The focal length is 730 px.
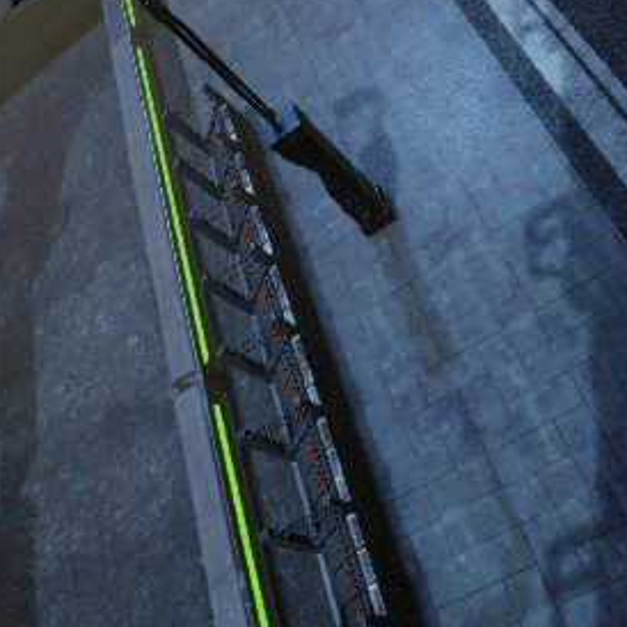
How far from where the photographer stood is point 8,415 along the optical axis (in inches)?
601

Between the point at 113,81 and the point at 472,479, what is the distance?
547 inches

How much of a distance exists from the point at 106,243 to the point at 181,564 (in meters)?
7.04

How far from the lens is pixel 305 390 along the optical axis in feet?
29.5

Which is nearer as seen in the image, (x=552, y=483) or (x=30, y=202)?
(x=552, y=483)

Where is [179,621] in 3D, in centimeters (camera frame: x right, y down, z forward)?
(-197, 447, 1134)

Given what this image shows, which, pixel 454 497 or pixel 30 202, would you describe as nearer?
pixel 454 497

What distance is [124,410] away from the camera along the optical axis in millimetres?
13512

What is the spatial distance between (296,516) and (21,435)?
7022 mm

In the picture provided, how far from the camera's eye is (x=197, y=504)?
11.0 m

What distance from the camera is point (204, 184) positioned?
12.0m

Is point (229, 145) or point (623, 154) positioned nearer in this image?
point (623, 154)

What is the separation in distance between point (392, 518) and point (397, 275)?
3.14 m

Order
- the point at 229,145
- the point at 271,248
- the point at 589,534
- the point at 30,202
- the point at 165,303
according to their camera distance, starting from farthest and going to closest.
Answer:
the point at 30,202 > the point at 165,303 > the point at 229,145 > the point at 271,248 > the point at 589,534

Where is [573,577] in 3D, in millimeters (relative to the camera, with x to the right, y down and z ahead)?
(2620, 2616, 7666)

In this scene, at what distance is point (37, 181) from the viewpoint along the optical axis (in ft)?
59.1

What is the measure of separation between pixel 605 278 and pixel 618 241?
481mm

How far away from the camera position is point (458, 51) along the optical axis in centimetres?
1082

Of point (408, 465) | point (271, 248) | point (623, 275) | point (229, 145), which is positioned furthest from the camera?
point (229, 145)

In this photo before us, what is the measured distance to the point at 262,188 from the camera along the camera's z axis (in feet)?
37.7

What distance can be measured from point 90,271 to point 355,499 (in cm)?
923

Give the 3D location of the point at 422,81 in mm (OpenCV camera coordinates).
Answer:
(1684, -3627, 11007)

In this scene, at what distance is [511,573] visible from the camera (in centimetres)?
799
